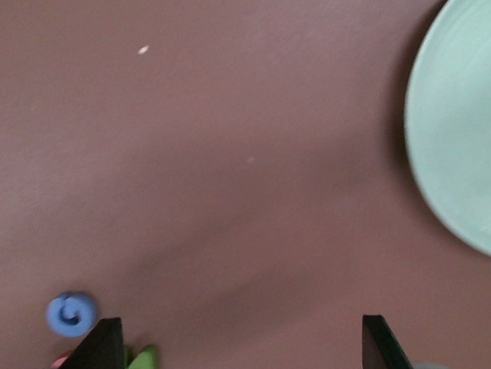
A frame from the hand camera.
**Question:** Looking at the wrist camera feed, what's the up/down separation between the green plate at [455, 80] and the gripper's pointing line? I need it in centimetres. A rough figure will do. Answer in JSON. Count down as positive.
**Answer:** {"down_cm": -11}

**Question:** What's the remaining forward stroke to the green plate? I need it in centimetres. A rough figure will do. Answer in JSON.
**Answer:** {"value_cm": 10}

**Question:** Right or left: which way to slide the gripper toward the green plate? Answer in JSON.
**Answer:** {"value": "right"}

